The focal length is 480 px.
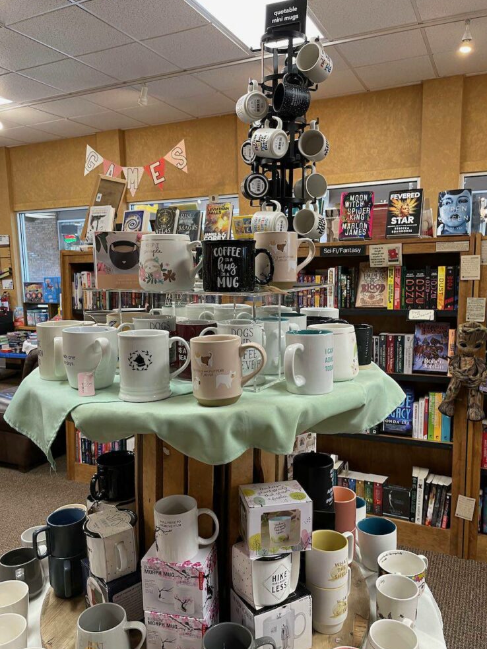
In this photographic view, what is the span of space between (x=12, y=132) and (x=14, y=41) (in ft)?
8.35

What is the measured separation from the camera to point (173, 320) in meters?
1.20

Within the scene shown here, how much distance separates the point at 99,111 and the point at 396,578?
495 cm

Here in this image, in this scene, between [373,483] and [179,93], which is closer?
[373,483]

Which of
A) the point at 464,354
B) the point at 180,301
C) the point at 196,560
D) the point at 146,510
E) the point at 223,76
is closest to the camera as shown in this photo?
the point at 196,560

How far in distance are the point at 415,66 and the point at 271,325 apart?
3559 mm

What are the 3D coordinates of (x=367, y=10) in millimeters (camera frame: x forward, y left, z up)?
(2983, -758, 1926)

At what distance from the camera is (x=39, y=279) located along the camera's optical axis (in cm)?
683

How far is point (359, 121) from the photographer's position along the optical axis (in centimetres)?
439

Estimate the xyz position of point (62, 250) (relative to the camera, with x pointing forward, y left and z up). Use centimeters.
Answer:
(330, 124, 50)

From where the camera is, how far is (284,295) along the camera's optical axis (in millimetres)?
1253

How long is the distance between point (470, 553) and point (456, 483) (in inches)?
15.1

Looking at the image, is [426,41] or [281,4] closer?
[281,4]

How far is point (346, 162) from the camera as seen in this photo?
14.7ft

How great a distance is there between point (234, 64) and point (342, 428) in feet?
11.6

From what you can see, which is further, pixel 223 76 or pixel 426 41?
pixel 223 76

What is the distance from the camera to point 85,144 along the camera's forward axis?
19.3 feet

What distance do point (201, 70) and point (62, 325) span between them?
11.1 ft

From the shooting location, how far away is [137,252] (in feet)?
4.12

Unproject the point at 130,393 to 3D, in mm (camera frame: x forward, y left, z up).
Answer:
(966, 227, -138)

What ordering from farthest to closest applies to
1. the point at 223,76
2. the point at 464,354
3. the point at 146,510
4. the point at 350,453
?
1. the point at 223,76
2. the point at 350,453
3. the point at 464,354
4. the point at 146,510

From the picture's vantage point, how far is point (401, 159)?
4278 mm

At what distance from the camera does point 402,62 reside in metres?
3.71
